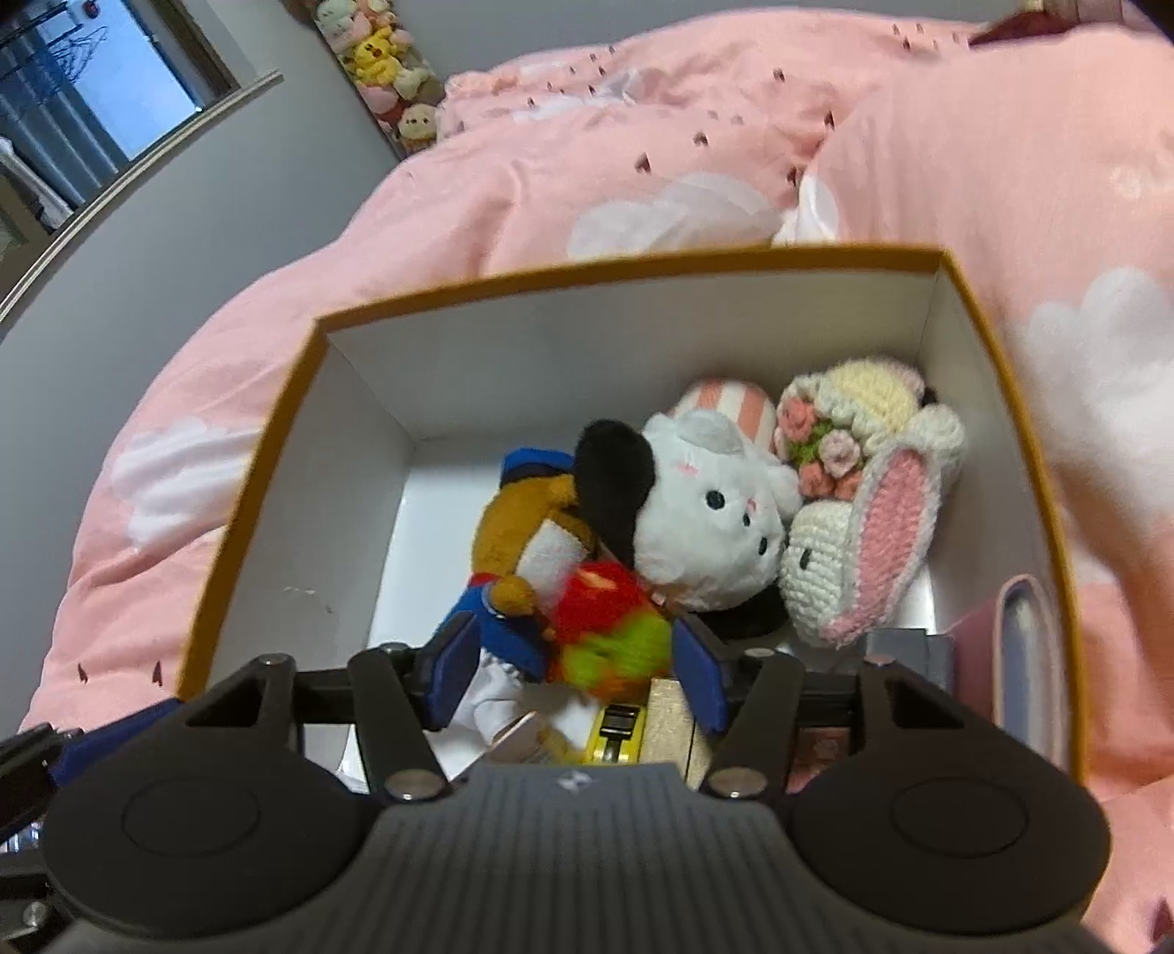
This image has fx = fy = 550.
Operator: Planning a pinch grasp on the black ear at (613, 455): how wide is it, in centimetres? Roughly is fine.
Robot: That'd be about 3 cm.
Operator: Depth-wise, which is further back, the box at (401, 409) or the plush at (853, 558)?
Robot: It's the box.
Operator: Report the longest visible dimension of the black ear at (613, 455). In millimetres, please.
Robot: It's 42 mm long.
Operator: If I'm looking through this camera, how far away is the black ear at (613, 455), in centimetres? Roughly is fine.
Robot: 20 cm from the camera.
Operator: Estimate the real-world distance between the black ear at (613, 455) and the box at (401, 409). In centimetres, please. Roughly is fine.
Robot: The distance is about 17 cm.
